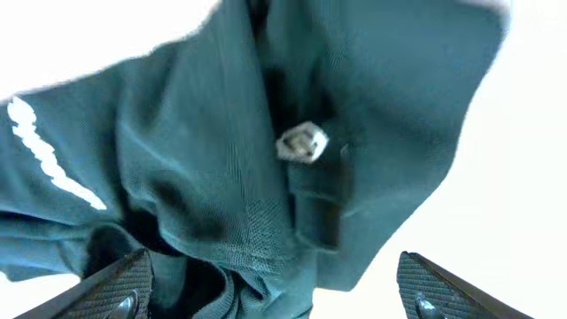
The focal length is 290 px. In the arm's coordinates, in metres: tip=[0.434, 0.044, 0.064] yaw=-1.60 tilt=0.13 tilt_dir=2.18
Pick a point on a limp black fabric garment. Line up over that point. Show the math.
Limp black fabric garment: at (267, 239)
Spot straight below the gripper: (285, 227)
Gap right in the image: about -0.007 m
Gap up in the image: about -0.004 m
Image right, in the arm's axes = (cos(yaw), sin(yaw)) = (cos(-1.60), sin(-1.60)) = (-0.029, -1.000)
Image up, in the arm's axes = (-sin(yaw), cos(yaw)) = (1.000, -0.029)
Move = gap right * image right + gap up * image up = -0.007 * (-0.029, -1.000) + (-0.004) * (1.000, -0.029) = (-0.004, 0.007) m
Goal = tip + move = (0.434, 0.044) + (-0.004, 0.007) = (0.430, 0.051) m
Distance to move = sqrt((-0.004)^2 + 0.007^2) = 0.008 m
Lined up before moving (within 0.02 m)? 0.008 < 0.02, so yes
